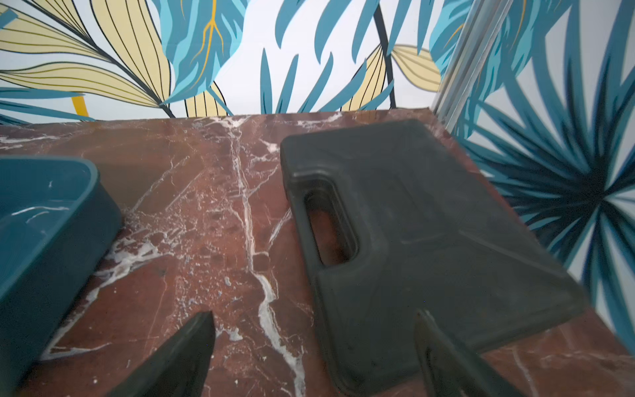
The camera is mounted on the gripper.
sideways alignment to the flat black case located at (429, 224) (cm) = 9.6 right
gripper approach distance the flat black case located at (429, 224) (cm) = 9.4
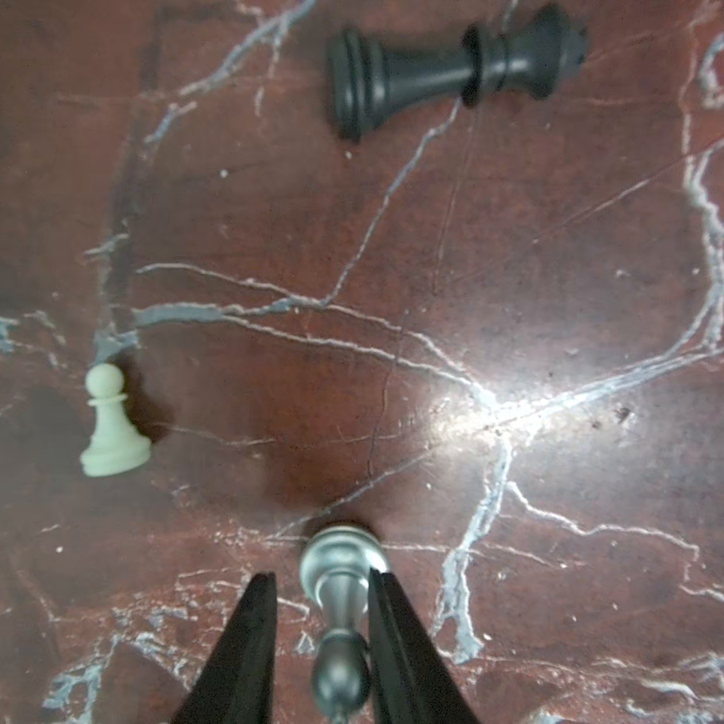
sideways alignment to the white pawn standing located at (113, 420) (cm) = 5.2 left
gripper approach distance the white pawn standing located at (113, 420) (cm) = 2.1
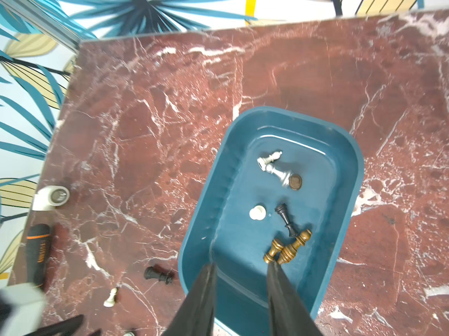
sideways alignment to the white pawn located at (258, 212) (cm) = 2.4 right
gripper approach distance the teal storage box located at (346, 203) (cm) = 10.3
